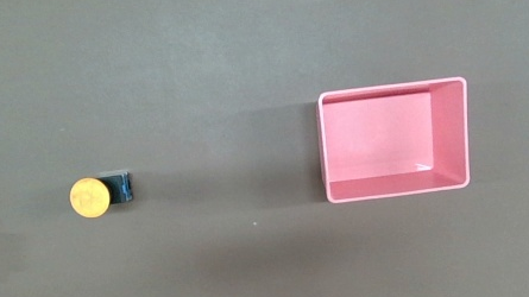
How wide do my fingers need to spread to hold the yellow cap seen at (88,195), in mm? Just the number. 39
